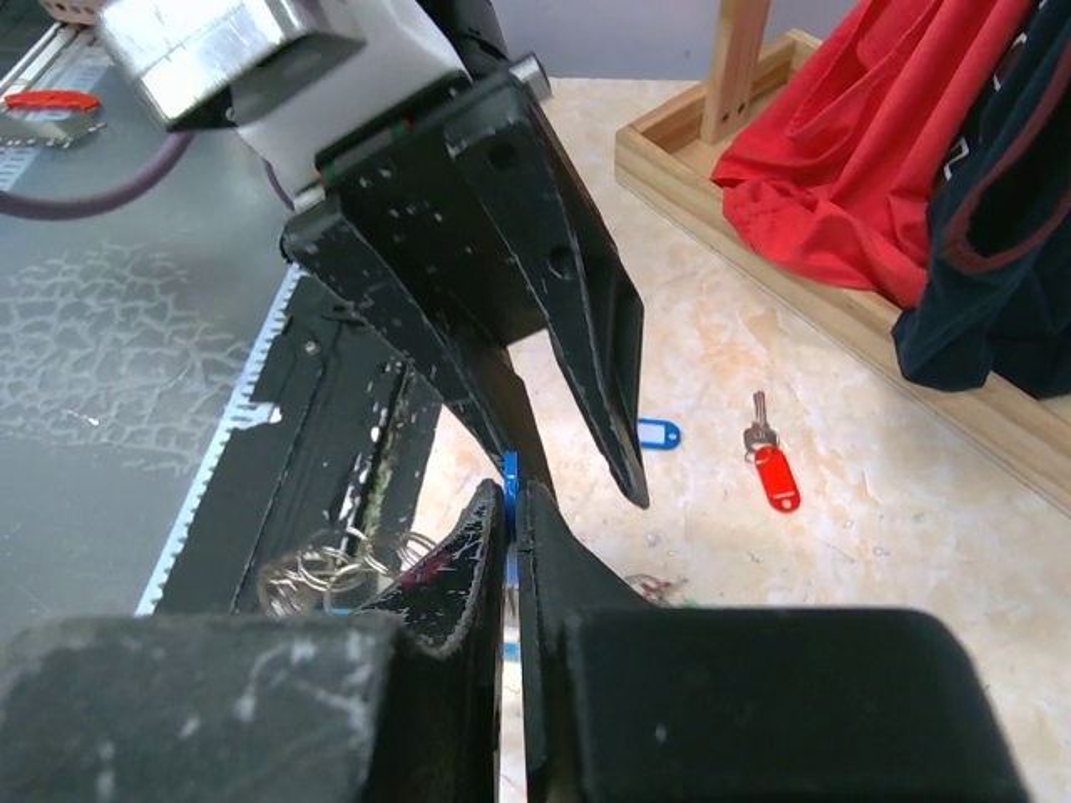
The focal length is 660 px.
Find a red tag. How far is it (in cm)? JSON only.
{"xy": [778, 484], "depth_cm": 44.7}
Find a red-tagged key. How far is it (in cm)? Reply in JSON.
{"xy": [39, 99], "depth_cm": 72.9}
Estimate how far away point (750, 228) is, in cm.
49.7
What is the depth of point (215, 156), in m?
0.674
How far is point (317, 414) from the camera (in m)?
0.502
